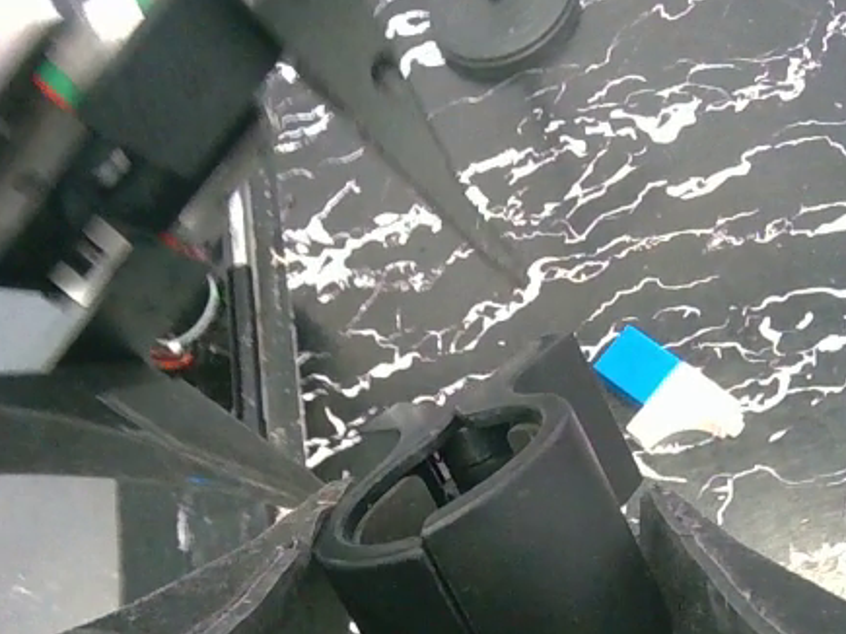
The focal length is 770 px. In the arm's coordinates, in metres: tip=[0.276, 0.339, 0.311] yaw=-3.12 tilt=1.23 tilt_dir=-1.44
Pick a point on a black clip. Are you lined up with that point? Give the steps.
Black clip: pixel (483, 563)
Where the gripper would land if lowered vertically: (500, 501)
Offset right in the picture ≈ 0.011 m, after correcting for the viewing angle (in raw pixels, the point is left of the landing spot)
Offset up in the picture ≈ -0.017 m
Picture right, in the arm's axes = (cos(yaw), sin(yaw)) = (cos(-3.12), sin(-3.12)) = (-1.000, -0.022)
Picture up, in the arm's axes = (-sin(yaw), cos(yaw)) = (0.022, -1.000)
Move = offset right × picture right + offset up × picture up = 0.011 × (-1.000, -0.022) + (-0.017) × (0.022, -1.000) = (-0.011, 0.017) m
New position = tip + move = (0.276, 0.339) + (-0.011, 0.017) = (0.265, 0.356) m
Distance to move = √((-0.011)² + 0.017²) = 0.02025 m
Lined up (within 0.02 m)? 0.02025 ≥ 0.02, so no
